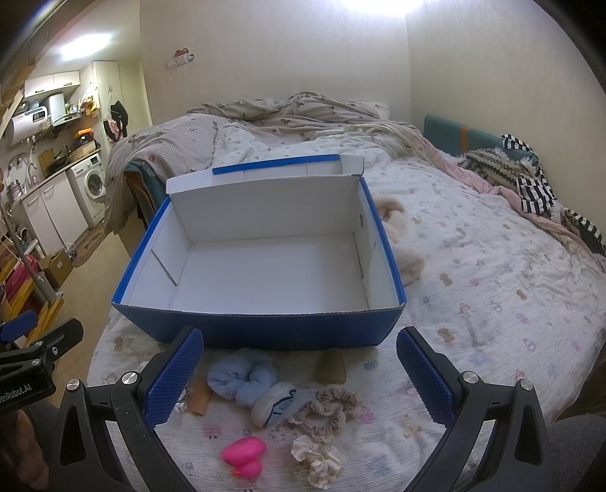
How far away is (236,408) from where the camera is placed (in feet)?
0.770

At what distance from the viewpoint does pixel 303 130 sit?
4.176ft

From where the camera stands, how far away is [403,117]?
4.989ft

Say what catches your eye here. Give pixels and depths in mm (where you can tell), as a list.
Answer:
- small blue sock (275, 403): 210 mm
- pink rubber duck (244, 455): 164 mm
- cream scrunchie (319, 455): 158 mm
- fluffy blue scrunchie (243, 376): 239 mm
- beige lace scrunchie (325, 410)

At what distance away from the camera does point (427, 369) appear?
0.239ft

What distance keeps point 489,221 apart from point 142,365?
854 mm

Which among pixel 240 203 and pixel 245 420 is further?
pixel 240 203

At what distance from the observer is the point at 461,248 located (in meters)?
0.417

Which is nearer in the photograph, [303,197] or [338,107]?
[303,197]

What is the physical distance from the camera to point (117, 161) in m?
0.644

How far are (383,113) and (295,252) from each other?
5.035 ft

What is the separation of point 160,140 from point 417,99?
181.6cm

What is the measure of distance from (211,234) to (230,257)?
0.218 feet

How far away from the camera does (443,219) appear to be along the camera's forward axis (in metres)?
0.509

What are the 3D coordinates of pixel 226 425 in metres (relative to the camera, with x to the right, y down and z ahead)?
(-0.088, 0.192, 0.216)

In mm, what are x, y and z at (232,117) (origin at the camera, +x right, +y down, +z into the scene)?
(-474, -1005, 1335)

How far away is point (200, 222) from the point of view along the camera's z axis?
1.323 feet

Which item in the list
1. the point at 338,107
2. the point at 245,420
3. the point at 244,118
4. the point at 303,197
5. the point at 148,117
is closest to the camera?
the point at 245,420
